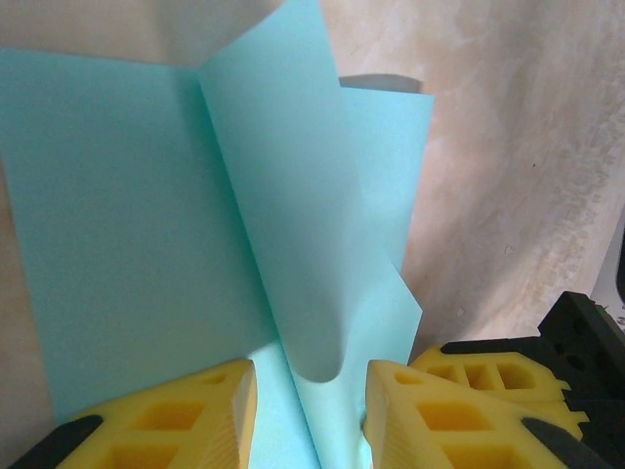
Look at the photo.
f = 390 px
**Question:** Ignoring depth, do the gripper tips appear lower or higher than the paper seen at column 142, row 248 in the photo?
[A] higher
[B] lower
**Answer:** B

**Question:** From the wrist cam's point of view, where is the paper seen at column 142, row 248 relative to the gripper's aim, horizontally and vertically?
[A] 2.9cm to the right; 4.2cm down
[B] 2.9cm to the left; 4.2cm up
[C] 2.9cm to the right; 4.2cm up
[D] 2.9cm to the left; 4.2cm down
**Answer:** B

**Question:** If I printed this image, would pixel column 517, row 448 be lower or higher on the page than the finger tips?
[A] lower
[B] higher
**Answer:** A

